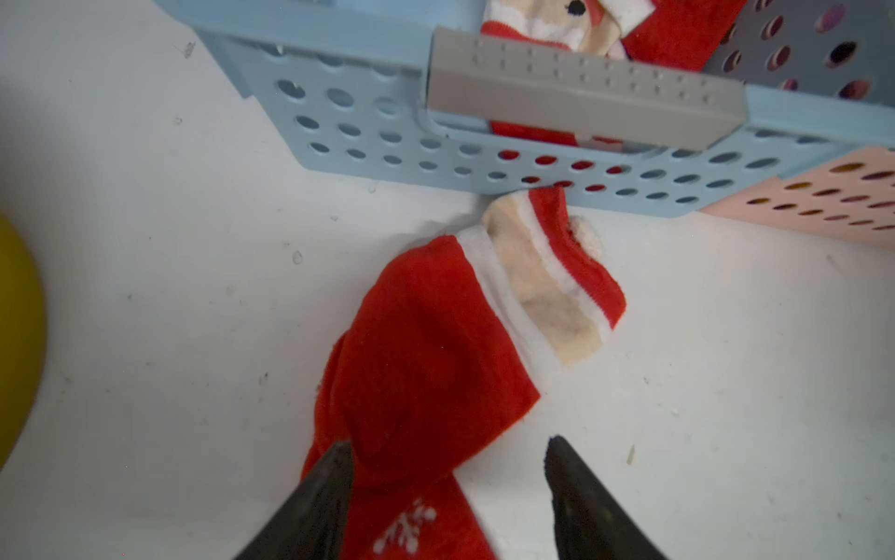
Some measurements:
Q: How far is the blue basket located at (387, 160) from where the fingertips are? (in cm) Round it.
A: 10 centimeters
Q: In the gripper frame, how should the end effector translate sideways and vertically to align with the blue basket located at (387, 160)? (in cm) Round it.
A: 2 centimeters left, then 7 centimeters up
